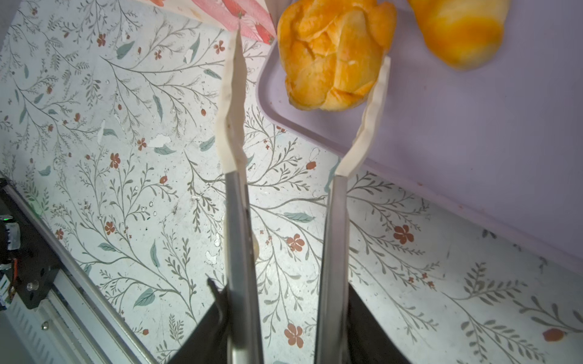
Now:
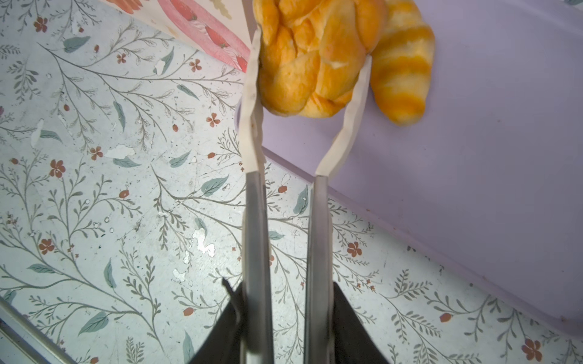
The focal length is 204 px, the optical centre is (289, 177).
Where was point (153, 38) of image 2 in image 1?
[182, 29]
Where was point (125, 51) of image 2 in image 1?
[160, 47]
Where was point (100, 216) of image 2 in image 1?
[146, 201]
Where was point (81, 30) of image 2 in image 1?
[128, 37]
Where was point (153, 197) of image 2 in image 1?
[186, 182]
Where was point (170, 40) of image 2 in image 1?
[197, 27]
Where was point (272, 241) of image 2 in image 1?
[302, 226]
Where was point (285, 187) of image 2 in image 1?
[314, 163]
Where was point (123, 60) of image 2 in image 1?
[159, 56]
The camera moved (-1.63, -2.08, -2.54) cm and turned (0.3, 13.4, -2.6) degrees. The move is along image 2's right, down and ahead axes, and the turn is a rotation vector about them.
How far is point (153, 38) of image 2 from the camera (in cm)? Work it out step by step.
Match in image 1: (182, 29)
Lens distortion: small, but non-square pixels can throw off triangulation
Estimated depth: about 23.2 cm
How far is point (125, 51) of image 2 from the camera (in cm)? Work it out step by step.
Match in image 1: (160, 47)
Lens distortion: small, but non-square pixels can throw off triangulation
Estimated depth: about 23.2 cm
